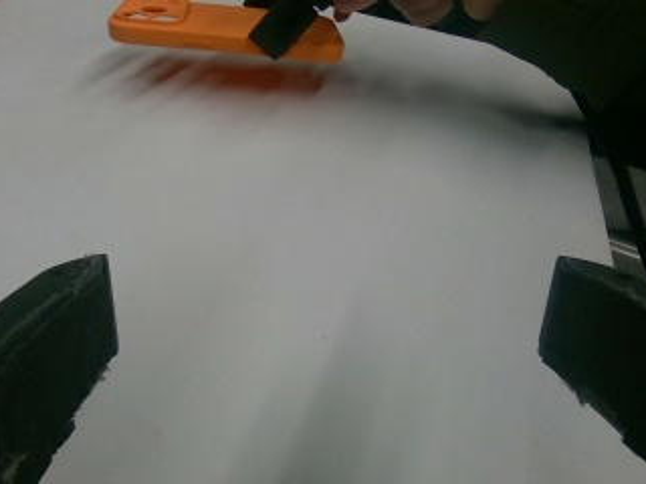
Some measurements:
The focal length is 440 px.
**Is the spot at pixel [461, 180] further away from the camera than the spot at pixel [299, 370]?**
Yes.

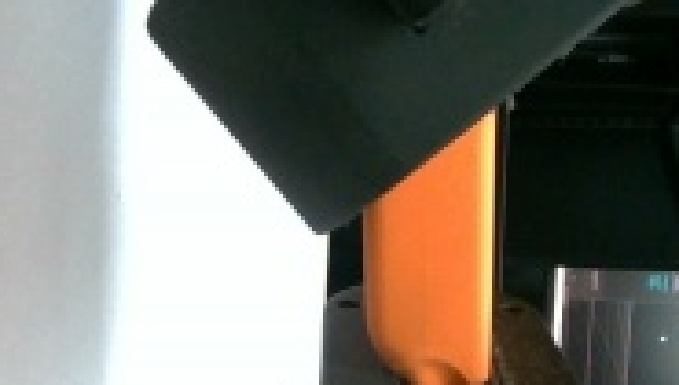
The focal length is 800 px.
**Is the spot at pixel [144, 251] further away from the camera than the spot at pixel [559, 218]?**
No.

